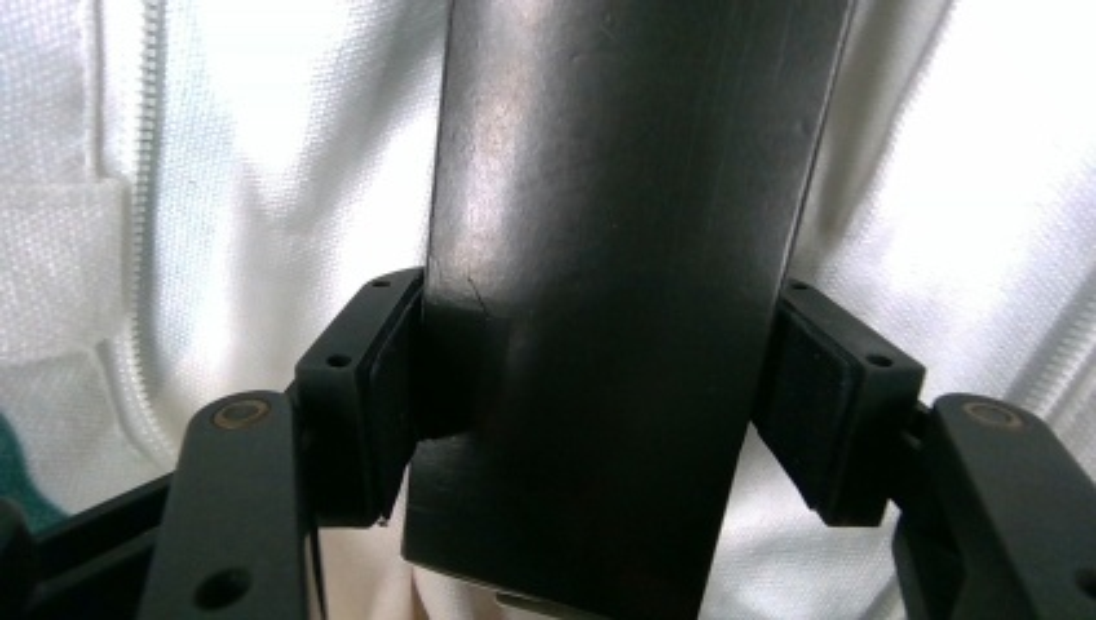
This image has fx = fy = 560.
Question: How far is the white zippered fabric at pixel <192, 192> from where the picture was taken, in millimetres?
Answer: around 93 millimeters

